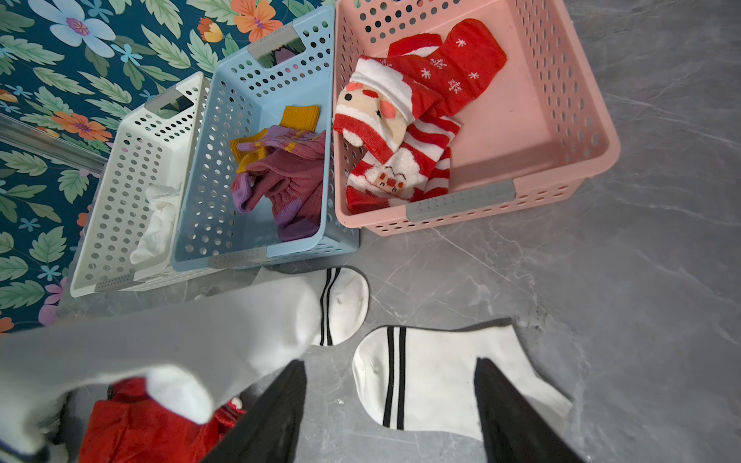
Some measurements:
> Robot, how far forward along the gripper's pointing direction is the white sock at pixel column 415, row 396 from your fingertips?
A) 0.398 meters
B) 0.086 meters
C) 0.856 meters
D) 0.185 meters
B)
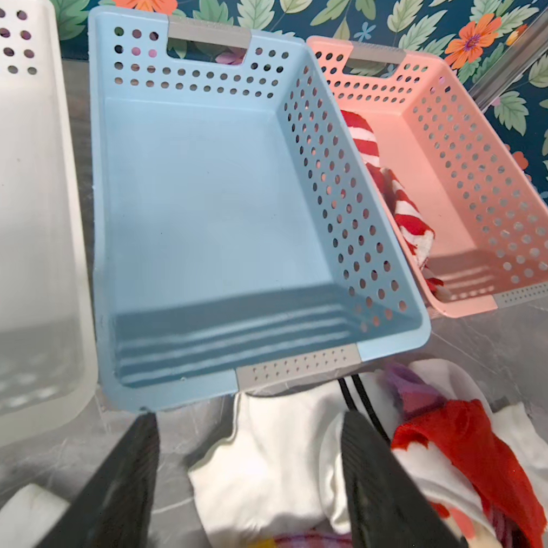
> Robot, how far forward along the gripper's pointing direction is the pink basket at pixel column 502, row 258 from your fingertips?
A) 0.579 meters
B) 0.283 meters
B)
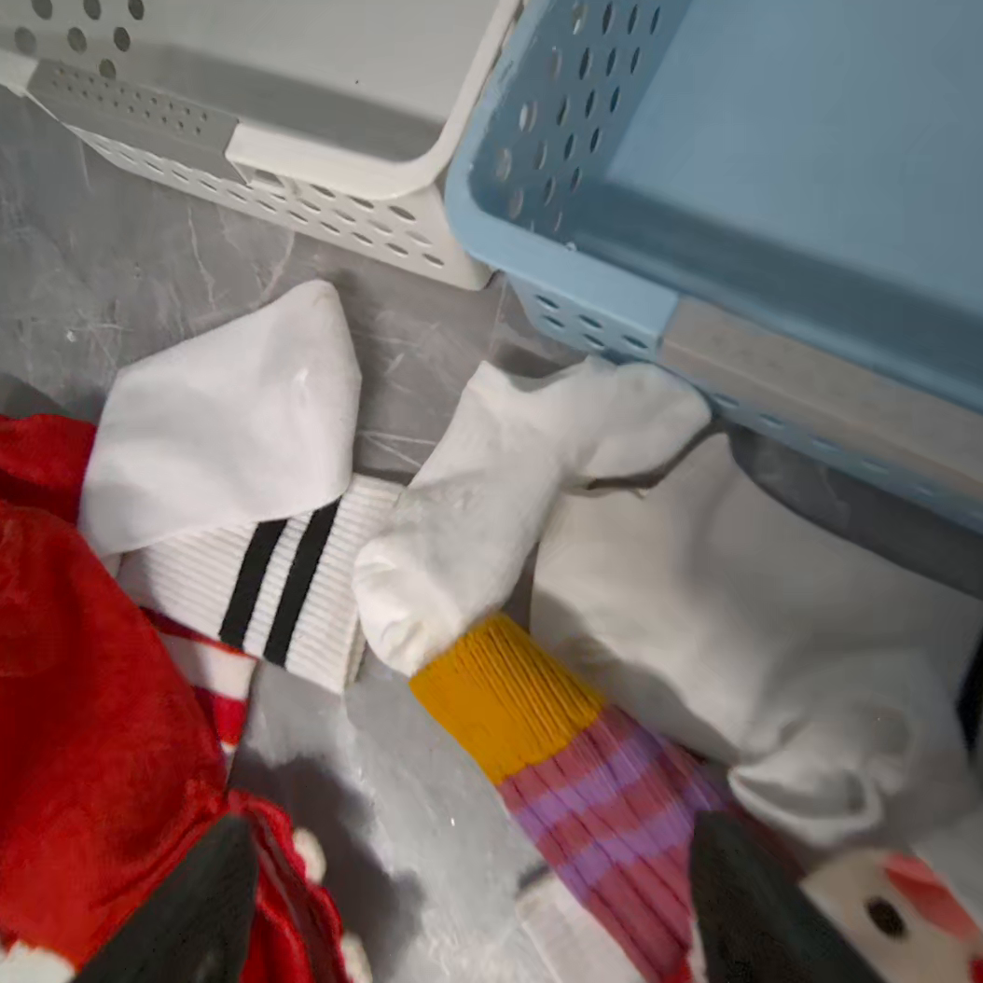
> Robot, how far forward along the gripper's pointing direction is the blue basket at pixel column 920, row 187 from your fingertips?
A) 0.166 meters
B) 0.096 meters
A)
